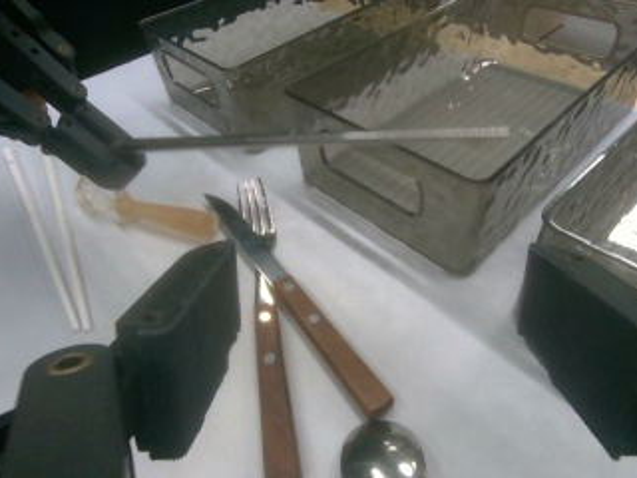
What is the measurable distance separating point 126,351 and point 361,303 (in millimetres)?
198

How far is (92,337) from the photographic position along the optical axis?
0.261 meters

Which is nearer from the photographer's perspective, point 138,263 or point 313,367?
point 313,367

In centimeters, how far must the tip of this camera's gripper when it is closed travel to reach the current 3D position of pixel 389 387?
13.0

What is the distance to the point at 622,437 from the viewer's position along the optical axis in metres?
0.069

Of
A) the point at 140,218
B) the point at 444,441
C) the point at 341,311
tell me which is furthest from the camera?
the point at 140,218

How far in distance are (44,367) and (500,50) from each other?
0.470 m

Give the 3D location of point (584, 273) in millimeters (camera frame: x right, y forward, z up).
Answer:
(51, 80, -7)

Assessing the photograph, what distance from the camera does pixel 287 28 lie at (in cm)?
50.8

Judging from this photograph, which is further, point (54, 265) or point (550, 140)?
point (54, 265)

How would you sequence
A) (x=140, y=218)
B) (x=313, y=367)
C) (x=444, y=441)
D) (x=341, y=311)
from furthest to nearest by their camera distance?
(x=140, y=218)
(x=341, y=311)
(x=313, y=367)
(x=444, y=441)

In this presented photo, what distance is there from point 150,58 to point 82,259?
315mm

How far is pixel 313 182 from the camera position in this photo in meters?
0.327

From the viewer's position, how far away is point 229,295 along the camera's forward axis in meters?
0.093

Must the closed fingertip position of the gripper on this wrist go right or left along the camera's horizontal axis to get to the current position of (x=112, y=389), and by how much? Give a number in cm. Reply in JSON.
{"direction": "left", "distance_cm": 4.2}

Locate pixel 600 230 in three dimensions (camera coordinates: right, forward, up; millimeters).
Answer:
(184, 272, 6)

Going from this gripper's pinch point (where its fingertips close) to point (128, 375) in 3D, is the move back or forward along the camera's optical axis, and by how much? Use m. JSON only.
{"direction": "back", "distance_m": 0.045}

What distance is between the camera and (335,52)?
1.214 ft

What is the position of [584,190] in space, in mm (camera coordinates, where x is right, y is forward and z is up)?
(134, 210, 25)

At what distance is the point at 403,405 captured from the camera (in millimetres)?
213

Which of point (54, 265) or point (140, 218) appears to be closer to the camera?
point (54, 265)

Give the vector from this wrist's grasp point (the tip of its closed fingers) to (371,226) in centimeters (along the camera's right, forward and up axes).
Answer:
(2.2, 18.6, 1.6)

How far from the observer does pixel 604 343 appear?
7.2 centimetres

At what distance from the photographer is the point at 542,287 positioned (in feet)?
0.291

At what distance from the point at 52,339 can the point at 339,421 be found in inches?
7.03

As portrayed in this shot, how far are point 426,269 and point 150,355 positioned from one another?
222 millimetres

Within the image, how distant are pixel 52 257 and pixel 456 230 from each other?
0.272m
